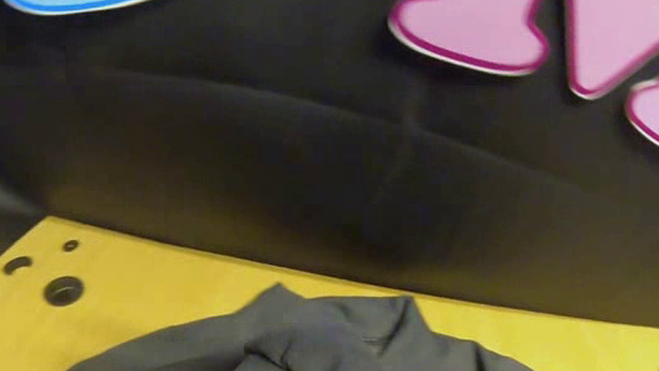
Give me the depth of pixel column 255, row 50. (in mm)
approximately 291 mm
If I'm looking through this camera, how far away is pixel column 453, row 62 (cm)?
approximately 27.3 cm
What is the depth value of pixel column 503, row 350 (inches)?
approximately 14.9 in
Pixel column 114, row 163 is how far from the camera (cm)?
approximately 38.2 cm
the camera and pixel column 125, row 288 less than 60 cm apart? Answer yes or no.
yes
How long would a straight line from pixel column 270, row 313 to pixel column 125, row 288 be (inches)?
approximately 7.0 in
